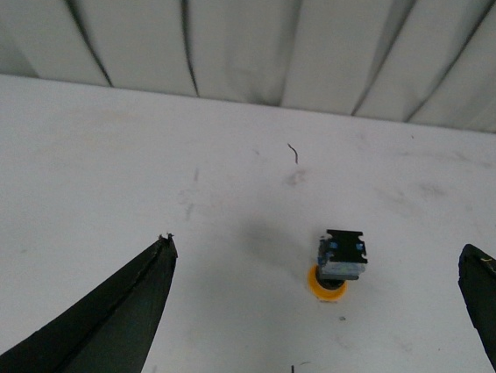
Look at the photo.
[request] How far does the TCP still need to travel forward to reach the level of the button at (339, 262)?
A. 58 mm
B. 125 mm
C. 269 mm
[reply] B.
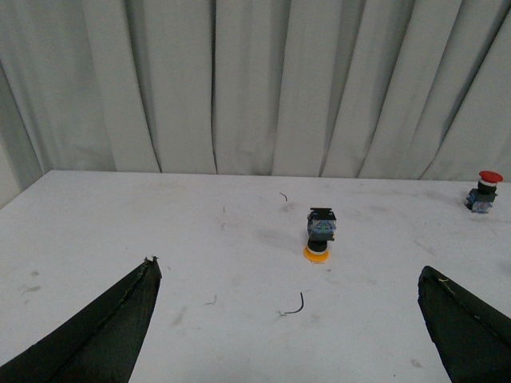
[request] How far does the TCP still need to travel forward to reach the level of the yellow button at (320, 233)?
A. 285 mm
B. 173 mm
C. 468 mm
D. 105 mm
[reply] A.
